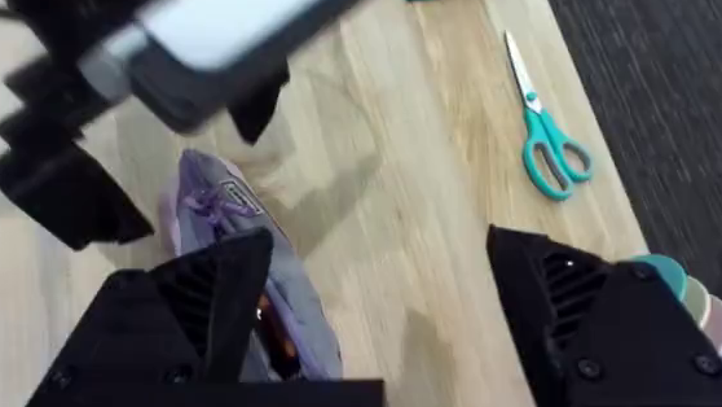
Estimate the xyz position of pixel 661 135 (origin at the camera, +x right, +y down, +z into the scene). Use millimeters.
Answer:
(1047, -237, 1612)

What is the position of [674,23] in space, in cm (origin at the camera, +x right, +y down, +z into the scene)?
(122.1, -69.9, 180.0)

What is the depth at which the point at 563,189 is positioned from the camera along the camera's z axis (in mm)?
491

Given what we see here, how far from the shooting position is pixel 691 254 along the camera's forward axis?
4.865 ft

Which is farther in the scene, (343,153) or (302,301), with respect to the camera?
(343,153)

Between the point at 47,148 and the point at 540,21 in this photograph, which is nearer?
the point at 47,148

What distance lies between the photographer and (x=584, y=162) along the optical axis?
0.507 m

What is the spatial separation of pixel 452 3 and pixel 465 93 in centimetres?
12.0

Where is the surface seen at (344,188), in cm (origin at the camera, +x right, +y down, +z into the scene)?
(-1.5, -1.4, 45.4)

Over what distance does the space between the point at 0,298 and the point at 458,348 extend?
0.376 meters

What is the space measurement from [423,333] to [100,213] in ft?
0.911

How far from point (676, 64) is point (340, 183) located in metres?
1.824

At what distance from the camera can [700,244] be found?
4.928 feet

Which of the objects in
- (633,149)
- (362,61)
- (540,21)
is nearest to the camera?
(362,61)

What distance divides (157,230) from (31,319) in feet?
0.366

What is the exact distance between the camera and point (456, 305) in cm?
43.8

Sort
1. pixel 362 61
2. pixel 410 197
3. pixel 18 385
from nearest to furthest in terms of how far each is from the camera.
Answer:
pixel 18 385 → pixel 410 197 → pixel 362 61

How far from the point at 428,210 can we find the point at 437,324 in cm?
10.9

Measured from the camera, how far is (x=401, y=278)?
43.7 centimetres

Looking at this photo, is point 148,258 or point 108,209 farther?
point 148,258

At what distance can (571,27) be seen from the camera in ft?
5.581

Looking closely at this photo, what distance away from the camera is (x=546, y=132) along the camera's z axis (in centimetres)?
50.2

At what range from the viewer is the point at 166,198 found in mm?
420
